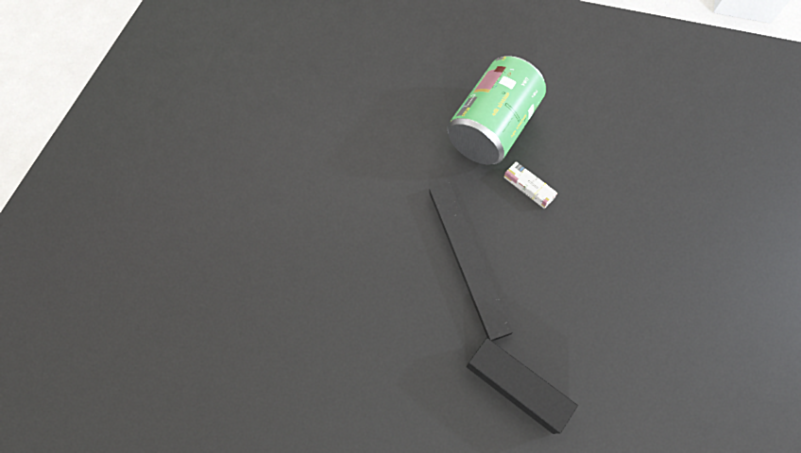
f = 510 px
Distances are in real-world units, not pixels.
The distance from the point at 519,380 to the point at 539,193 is 21 centimetres.
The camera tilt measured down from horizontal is 67°.
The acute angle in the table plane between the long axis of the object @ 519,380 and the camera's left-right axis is 38°.
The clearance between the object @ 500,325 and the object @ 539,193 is 7 centimetres.
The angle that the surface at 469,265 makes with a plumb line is 90°.
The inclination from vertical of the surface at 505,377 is 90°.
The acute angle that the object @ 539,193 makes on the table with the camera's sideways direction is 44°.
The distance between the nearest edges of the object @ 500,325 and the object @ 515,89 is 4 centimetres.
